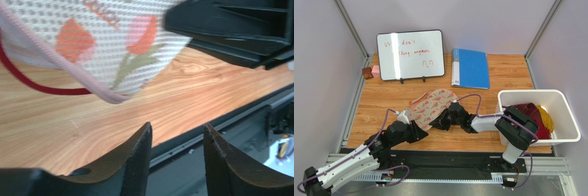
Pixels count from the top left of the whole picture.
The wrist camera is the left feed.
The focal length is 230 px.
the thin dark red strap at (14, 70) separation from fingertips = 10.9 cm.
